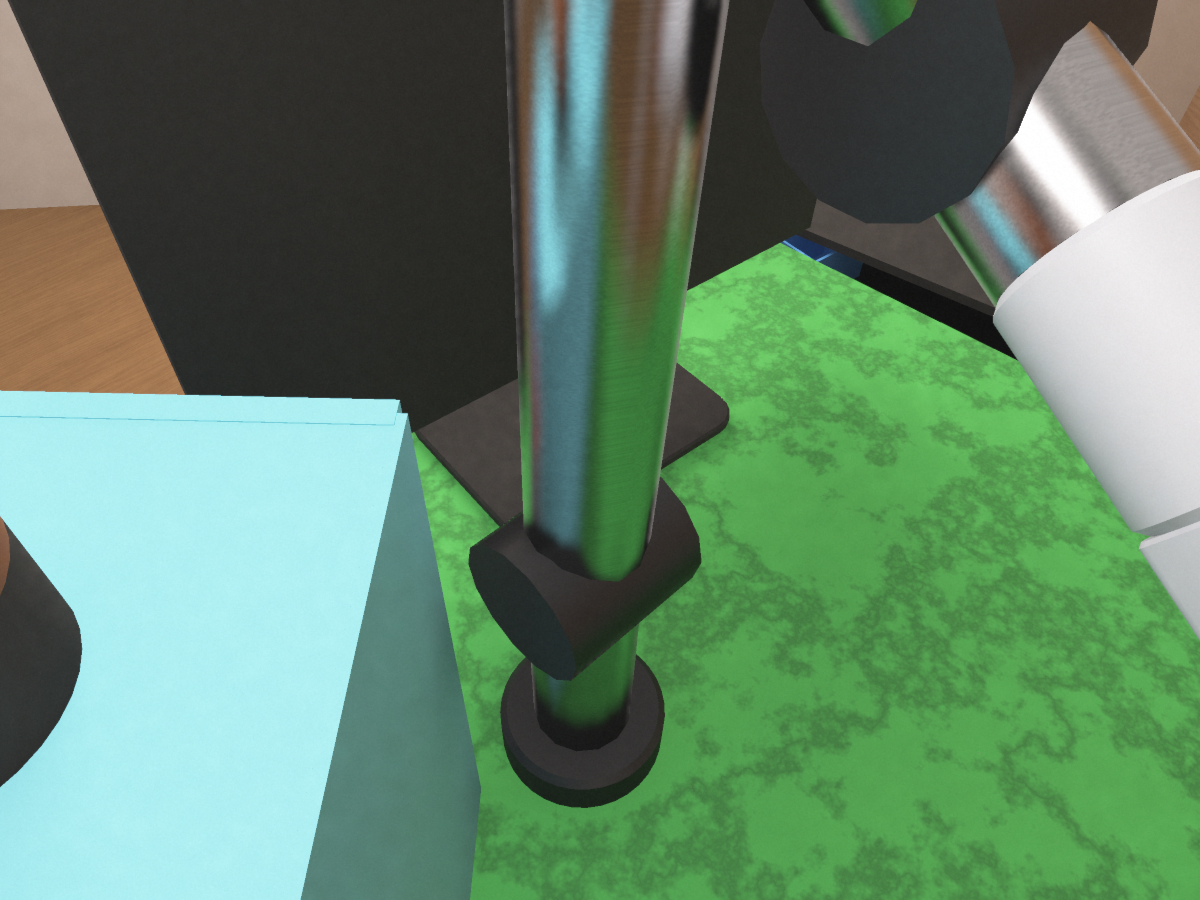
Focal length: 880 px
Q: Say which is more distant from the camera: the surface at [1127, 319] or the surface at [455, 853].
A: surface at [455, 853]
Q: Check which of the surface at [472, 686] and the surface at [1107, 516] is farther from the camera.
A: surface at [1107, 516]
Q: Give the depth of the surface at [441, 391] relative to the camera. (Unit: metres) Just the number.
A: 0.594
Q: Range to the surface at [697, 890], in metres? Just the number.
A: 0.485
